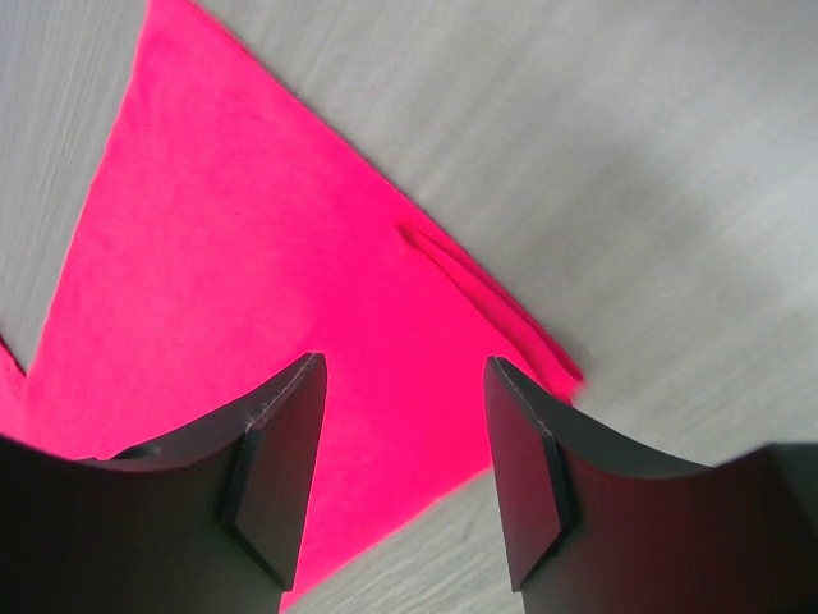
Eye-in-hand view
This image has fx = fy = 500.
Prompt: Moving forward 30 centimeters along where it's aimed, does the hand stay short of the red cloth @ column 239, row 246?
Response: No.

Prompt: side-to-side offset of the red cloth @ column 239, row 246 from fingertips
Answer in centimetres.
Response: Left by 10.3 centimeters.

